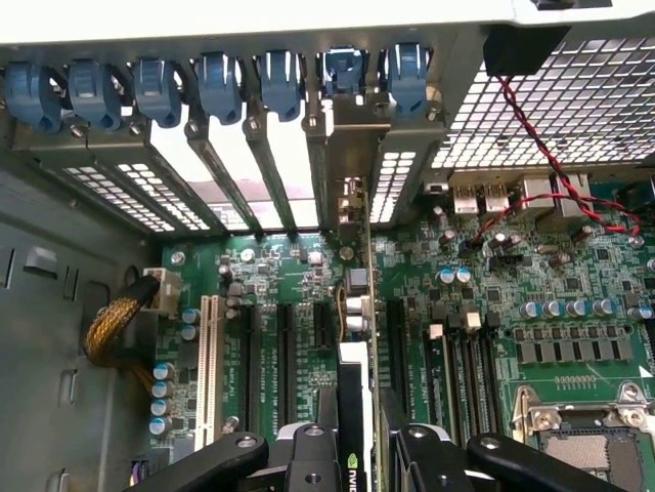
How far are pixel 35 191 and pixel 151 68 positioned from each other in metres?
0.07

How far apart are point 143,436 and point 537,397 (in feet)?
0.69

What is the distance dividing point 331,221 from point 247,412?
0.11m

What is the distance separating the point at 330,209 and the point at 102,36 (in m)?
0.12

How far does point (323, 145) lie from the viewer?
0.14 m

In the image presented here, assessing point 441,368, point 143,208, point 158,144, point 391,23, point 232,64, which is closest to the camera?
point 391,23

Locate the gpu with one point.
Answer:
(354, 395)

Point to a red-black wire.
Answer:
(547, 153)

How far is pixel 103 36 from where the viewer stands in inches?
3.90

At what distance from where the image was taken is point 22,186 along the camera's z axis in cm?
14.4

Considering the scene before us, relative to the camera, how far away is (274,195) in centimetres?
18.9

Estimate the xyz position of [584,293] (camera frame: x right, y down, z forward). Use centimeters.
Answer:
(14.8, 2.4, 22.8)

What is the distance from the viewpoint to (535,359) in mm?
218

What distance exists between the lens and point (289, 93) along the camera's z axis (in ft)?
0.41

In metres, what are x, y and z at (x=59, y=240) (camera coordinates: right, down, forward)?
(-0.109, -0.004, 0.163)

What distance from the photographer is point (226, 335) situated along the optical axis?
22.7 cm

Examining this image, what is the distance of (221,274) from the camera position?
23.4 cm

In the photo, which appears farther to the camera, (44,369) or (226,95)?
(44,369)

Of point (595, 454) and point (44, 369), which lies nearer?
point (44, 369)
